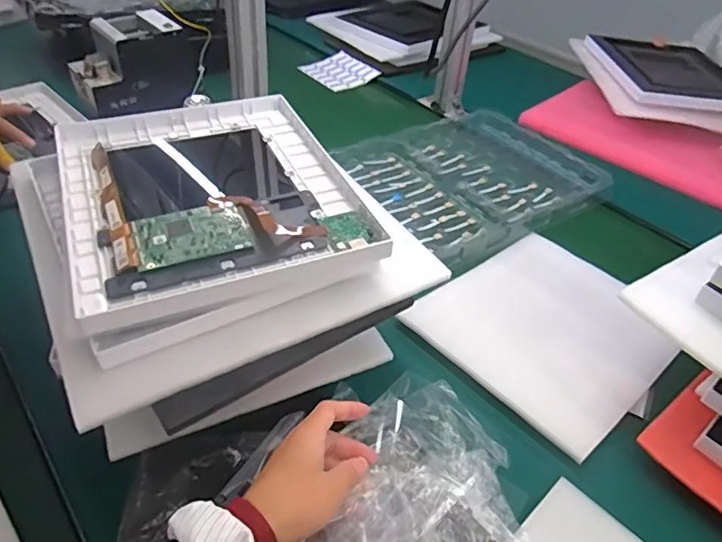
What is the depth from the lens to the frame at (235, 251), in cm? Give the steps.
Edge pixels: (66, 238), (393, 240)
Actual size across the view: about 32.0 cm
Size in pixels = sqrt((393 - 66)^2 + (240 - 238)^2) = 327 px
Focal length: about 550 px
Distance = focal length * actual size / size in pixels = 550 * 32.0 / 327 = 53.8 cm
